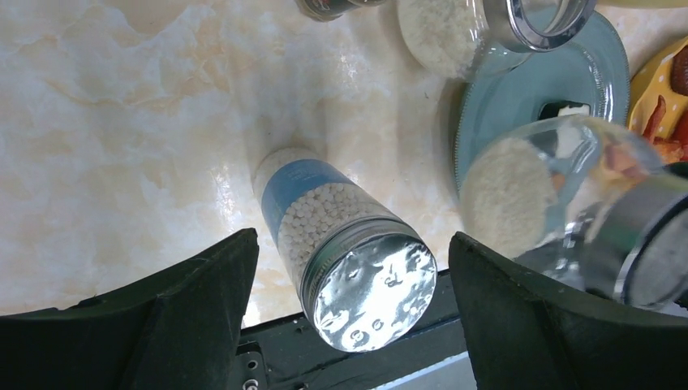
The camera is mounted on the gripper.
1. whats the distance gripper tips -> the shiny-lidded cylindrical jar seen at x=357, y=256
1.8 cm
